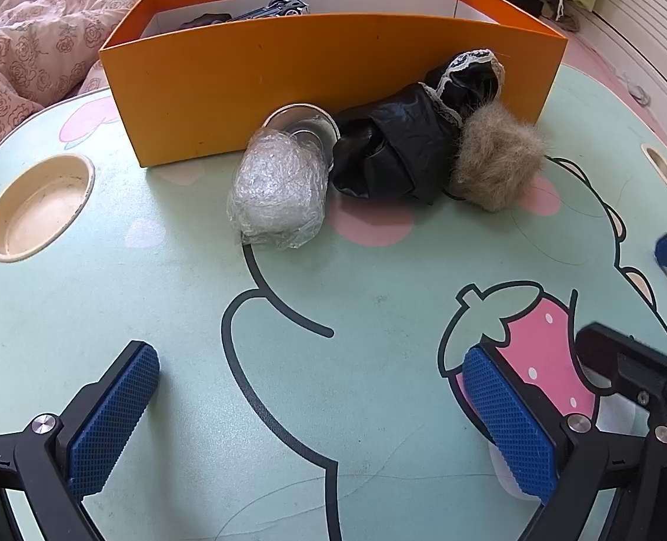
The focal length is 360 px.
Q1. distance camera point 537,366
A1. Approximately 0.117 meters.

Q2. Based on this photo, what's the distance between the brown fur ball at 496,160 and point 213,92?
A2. Approximately 0.119 meters.

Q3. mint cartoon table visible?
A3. Yes.

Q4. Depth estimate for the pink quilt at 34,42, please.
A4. Approximately 0.265 meters.

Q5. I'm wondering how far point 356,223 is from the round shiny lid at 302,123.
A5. Approximately 0.049 meters.

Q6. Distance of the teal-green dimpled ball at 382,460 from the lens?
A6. Not in frame.

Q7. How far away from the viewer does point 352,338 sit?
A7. Approximately 0.122 meters.

